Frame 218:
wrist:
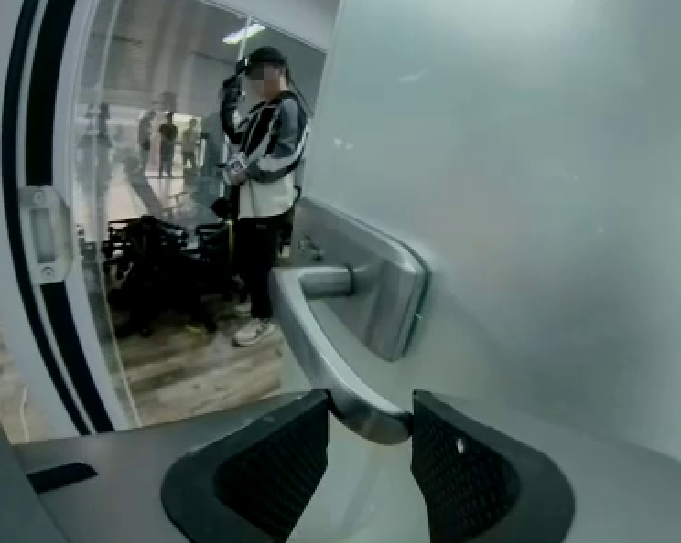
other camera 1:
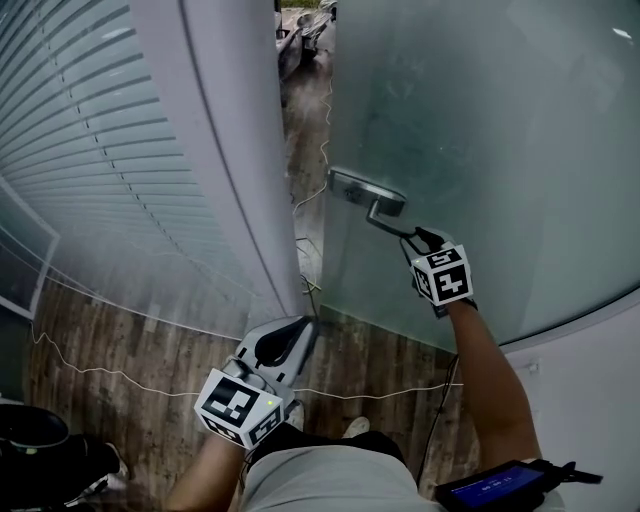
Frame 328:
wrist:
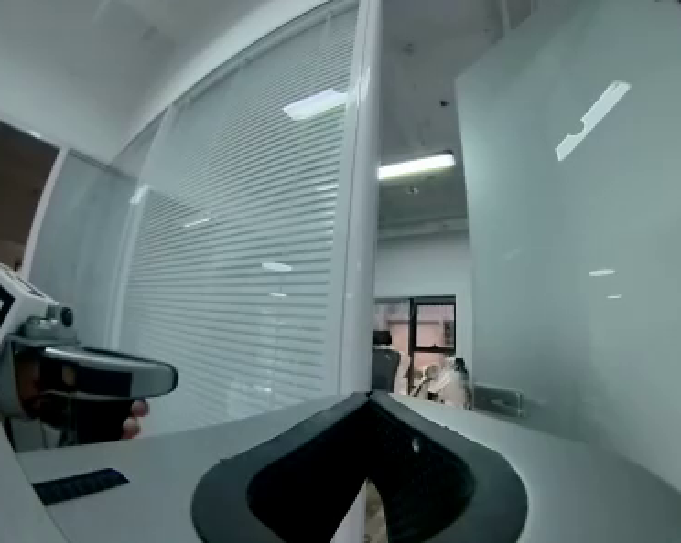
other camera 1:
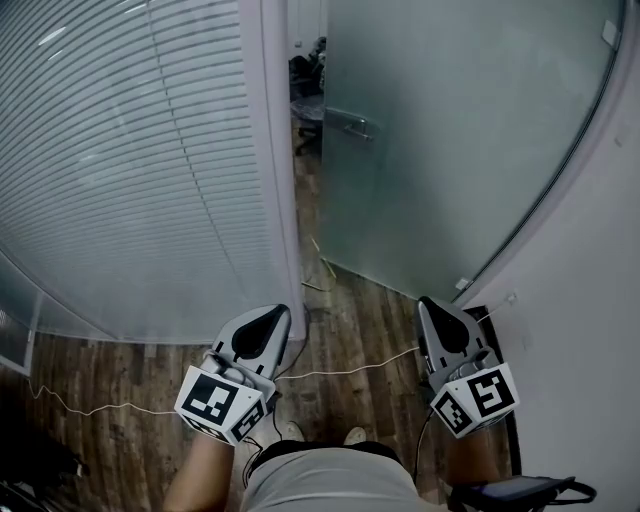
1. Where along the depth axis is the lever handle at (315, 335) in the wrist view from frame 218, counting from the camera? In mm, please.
120 mm
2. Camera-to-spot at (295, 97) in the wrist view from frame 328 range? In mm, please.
719 mm
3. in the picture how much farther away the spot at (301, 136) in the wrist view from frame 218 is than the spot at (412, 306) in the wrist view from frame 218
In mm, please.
1052 mm
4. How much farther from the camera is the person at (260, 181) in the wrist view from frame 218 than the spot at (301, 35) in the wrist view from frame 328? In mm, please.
369 mm
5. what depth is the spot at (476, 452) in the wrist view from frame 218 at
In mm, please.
65 mm
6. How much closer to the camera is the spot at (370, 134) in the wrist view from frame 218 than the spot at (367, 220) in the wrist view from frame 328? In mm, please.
326 mm
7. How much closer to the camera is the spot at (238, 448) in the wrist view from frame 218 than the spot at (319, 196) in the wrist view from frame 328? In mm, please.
504 mm
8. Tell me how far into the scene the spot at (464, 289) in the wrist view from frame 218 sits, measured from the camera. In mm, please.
137 mm
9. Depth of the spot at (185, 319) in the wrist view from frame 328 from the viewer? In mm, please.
723 mm
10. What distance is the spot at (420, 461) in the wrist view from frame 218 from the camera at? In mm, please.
92 mm
